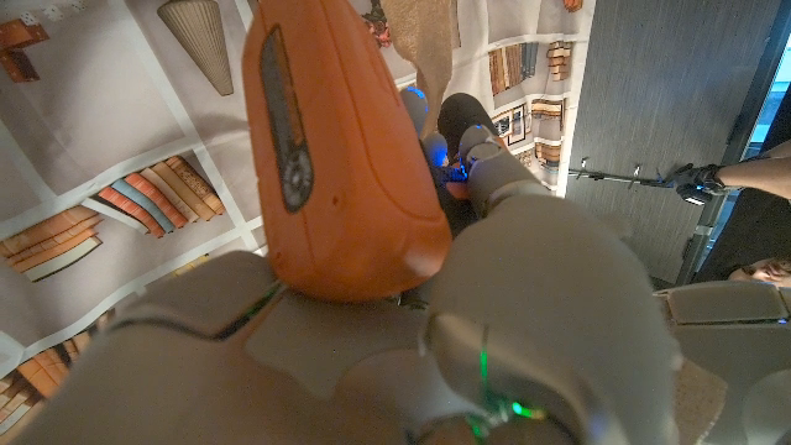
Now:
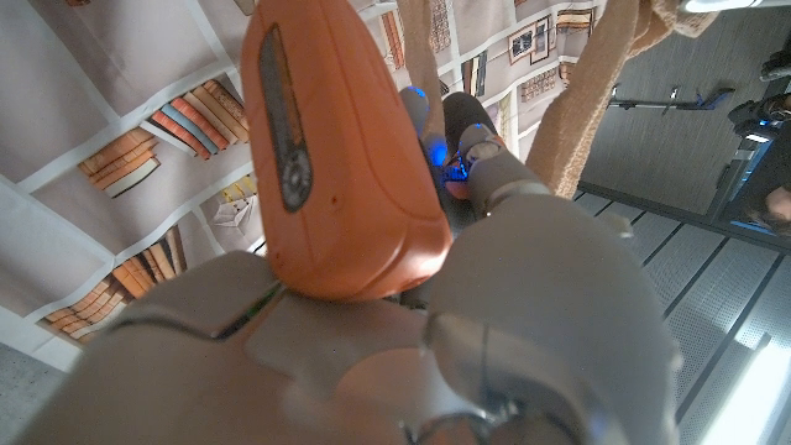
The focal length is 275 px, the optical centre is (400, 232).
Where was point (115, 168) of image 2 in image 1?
[42, 250]
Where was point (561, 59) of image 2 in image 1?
[537, 141]
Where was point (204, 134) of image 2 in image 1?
[160, 210]
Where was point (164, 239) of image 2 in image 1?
[95, 326]
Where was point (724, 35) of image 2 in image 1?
[676, 122]
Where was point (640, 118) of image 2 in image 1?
[609, 189]
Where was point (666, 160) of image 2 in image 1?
[635, 229]
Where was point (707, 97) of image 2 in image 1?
[666, 176]
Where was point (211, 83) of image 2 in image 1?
[175, 159]
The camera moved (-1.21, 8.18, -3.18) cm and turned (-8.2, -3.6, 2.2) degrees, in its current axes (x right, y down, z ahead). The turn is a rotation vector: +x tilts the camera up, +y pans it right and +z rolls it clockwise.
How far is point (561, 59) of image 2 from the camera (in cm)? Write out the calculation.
Match in image 1: (537, 141)
Lens distortion: small, but non-square pixels can throw off triangulation
Depth ≈ 92.0 cm
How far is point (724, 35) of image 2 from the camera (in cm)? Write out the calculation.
Match in image 1: (676, 122)
Lens distortion: small, but non-square pixels can throw off triangulation
Depth ≈ 127.1 cm
